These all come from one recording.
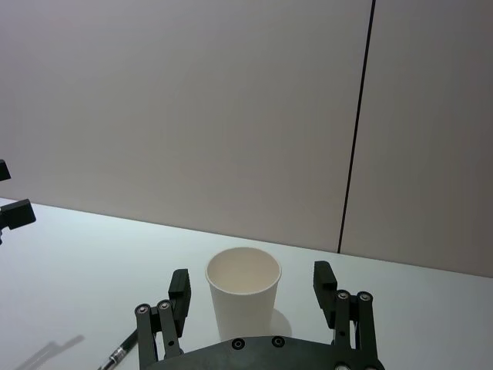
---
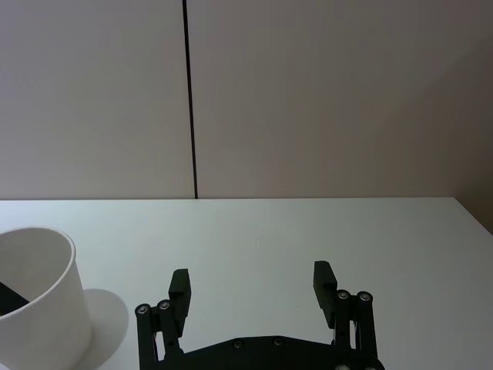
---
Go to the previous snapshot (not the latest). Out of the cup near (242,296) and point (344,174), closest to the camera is the cup near (242,296).
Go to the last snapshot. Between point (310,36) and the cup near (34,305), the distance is 0.38 m.
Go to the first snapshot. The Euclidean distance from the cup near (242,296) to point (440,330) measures 0.32 m.
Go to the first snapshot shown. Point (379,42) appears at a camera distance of 0.43 m.
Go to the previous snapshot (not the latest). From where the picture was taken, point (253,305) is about 0.36 m away.
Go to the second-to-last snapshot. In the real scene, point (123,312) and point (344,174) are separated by 0.43 m, point to point.
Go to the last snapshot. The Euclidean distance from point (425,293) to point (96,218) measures 0.49 m.
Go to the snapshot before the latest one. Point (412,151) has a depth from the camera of 0.48 m.
